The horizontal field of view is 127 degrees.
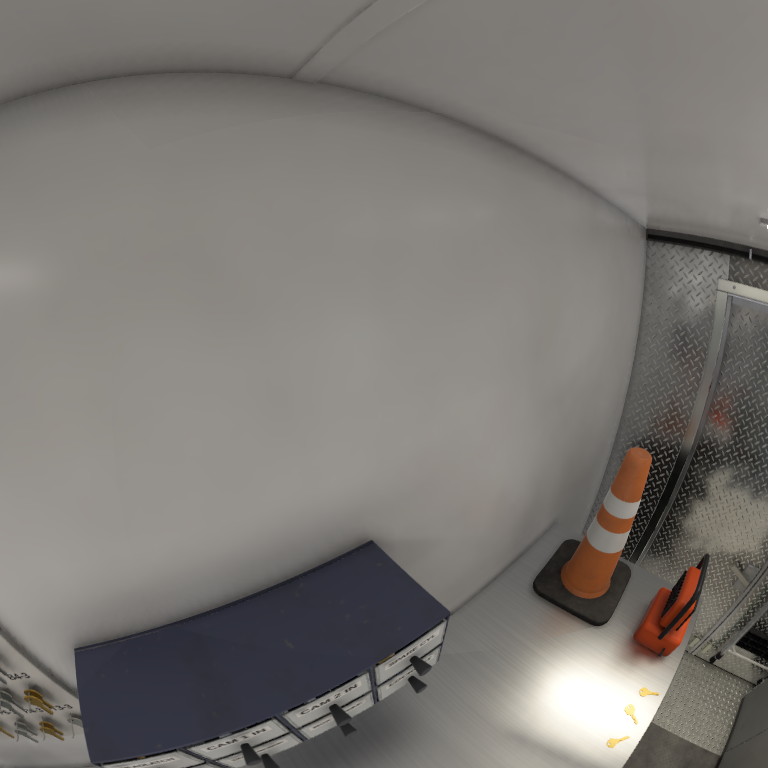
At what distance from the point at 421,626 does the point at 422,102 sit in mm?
544

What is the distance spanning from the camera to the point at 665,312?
93.1cm

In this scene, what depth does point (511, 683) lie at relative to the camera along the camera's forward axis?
50.1 cm

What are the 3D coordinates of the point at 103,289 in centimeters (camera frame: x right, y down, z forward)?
(-19.9, -6.7, 18.4)

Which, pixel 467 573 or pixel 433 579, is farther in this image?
pixel 467 573

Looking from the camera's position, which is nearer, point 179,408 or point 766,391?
point 179,408

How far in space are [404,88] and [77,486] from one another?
0.45 m

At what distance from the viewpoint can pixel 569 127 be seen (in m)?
0.28

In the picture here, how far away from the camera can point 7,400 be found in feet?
0.49

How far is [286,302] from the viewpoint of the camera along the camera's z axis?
0.907ft

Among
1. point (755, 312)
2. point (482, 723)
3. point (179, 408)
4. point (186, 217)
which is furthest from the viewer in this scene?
point (755, 312)

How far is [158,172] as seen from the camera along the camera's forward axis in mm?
181

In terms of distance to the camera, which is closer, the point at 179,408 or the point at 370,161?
the point at 179,408

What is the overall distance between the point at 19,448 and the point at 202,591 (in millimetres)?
237

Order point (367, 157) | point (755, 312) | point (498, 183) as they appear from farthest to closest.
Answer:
1. point (755, 312)
2. point (498, 183)
3. point (367, 157)

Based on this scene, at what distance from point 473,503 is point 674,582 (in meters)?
1.52

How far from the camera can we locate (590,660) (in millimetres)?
505

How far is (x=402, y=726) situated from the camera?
17.11 inches

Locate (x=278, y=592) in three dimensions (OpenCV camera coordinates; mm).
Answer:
(-123, 242, 341)

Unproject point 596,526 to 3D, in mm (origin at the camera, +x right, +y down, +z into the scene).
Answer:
(485, 325, 644)

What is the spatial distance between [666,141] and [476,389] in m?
0.42

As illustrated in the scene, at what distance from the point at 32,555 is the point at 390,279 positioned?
448 mm

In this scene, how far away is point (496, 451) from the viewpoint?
55.8 centimetres
